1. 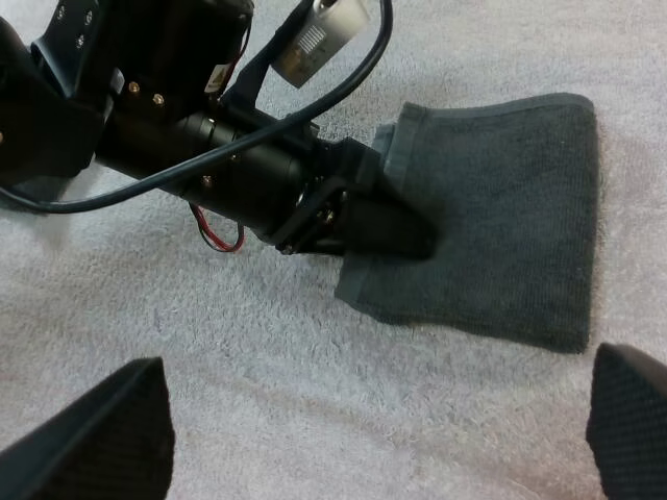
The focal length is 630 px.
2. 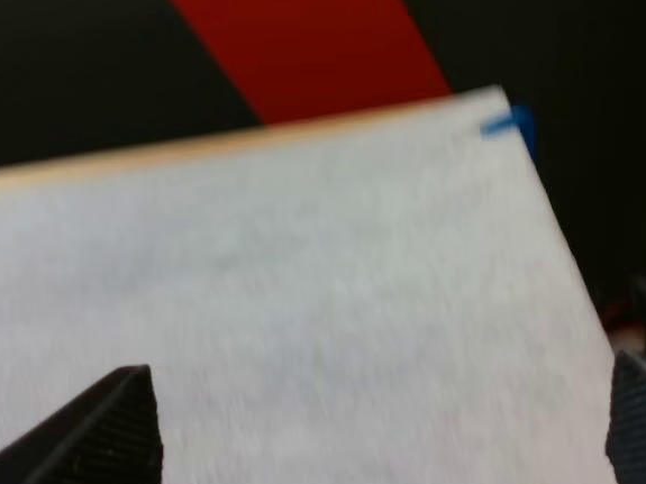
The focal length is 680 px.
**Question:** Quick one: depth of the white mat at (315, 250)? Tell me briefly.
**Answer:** About 0.607m.

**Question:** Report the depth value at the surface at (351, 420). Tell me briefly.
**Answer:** Looks like 0.458m.

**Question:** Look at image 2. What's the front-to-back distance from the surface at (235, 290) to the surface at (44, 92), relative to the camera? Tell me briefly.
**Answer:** Approximately 0.499m.

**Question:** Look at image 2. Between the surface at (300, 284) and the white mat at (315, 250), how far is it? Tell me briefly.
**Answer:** Looks like 0.044m.

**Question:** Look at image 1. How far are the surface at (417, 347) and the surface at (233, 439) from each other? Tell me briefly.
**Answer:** Estimated: 0.131m.

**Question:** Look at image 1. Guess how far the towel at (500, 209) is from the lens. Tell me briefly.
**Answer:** Maybe 0.399m.

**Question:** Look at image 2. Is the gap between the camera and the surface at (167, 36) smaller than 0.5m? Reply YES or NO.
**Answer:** NO

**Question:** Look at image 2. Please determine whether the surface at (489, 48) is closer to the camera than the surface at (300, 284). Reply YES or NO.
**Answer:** NO

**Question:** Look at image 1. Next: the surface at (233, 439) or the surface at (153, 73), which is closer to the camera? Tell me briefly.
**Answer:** The surface at (153, 73), by the look of it.

